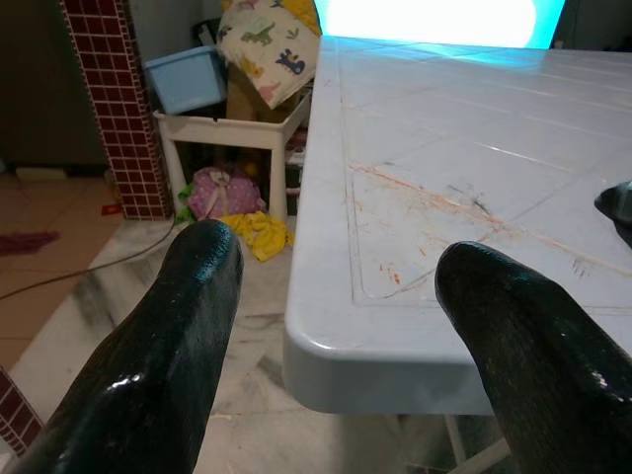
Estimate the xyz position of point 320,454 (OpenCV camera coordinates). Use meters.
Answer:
(0.006, 0.452, 0.822)

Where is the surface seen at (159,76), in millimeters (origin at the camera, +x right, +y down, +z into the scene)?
(-483, -489, 1214)

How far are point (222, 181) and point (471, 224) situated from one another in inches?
48.43

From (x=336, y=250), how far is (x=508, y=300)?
0.146m

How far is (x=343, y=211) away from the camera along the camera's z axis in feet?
0.828

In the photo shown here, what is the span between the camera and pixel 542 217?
0.258 meters

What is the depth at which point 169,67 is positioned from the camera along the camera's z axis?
1.210 m

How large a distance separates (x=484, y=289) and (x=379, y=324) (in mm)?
96

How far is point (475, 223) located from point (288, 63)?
1137 millimetres

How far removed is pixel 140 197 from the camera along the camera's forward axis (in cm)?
137.6

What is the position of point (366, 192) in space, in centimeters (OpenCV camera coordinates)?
(3.4, -3.0, 27.5)

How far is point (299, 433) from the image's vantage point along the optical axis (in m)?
0.853

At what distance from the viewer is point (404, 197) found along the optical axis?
0.271 metres

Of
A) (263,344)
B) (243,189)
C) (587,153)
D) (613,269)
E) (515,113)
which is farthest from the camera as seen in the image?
(243,189)

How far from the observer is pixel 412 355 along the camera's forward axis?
16.5cm

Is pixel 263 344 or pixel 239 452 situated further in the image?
pixel 263 344

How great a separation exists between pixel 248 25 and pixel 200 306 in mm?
1364

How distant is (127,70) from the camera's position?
3.896ft

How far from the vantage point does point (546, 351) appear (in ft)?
0.211

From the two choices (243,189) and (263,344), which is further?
(243,189)

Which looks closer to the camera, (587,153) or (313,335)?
(313,335)

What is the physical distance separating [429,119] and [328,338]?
1.019 feet

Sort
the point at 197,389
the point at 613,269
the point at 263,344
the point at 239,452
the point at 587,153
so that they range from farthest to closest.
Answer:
the point at 263,344 > the point at 239,452 > the point at 587,153 > the point at 613,269 > the point at 197,389
